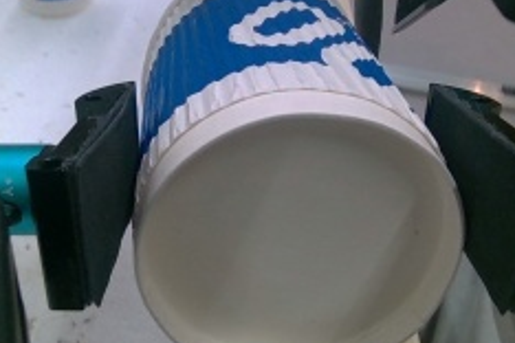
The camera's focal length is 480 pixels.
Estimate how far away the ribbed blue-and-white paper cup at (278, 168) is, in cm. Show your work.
Actual size ≈ 4.8 cm
Endpoints: (141, 168), (445, 168)
Apparent size = 445 - 141 = 304 px
Depth = focal length × actual size / apparent size = 480 × 4.8 / 304 = 7.6 cm
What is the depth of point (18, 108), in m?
0.300
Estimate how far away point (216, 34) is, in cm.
10.0
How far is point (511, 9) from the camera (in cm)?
36.1
